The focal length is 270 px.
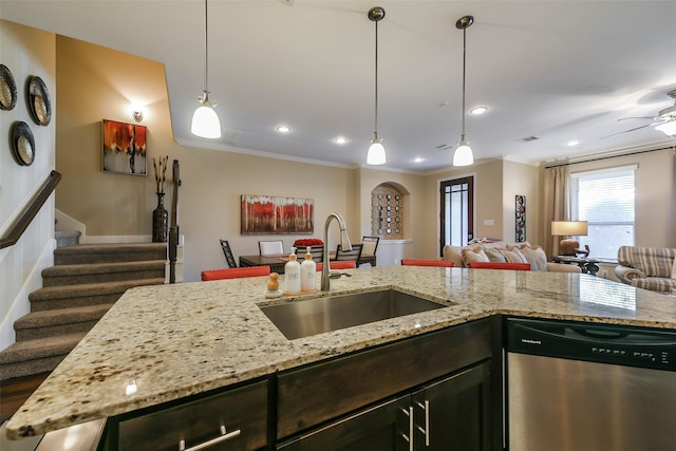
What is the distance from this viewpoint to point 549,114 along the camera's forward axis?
10.9ft

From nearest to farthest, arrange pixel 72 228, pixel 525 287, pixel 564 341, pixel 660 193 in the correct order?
pixel 564 341
pixel 525 287
pixel 72 228
pixel 660 193

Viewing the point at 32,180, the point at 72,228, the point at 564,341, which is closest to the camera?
the point at 564,341

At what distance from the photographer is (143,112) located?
4.04 m

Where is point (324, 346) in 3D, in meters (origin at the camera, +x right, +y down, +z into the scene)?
(-0.04, 0.35, 0.77)

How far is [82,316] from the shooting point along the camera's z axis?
2.42 meters

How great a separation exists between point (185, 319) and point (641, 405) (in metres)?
1.72

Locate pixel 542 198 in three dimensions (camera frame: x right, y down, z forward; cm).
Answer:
(435, -58, 566)

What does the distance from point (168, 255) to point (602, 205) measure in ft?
23.3

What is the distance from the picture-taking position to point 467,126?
12.1ft

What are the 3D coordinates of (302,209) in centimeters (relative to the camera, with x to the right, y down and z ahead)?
(-71, -32, 534)

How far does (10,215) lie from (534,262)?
19.8 ft

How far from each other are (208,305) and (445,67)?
8.44ft

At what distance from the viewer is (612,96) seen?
9.34 feet

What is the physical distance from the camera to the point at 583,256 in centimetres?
499

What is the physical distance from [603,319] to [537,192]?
577cm

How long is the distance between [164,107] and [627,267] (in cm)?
742

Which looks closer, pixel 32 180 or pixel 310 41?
pixel 310 41

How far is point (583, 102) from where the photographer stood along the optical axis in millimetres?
3008

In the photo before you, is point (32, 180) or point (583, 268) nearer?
point (32, 180)

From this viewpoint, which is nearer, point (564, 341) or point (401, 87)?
point (564, 341)

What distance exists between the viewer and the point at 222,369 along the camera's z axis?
641mm

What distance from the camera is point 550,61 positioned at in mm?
2262
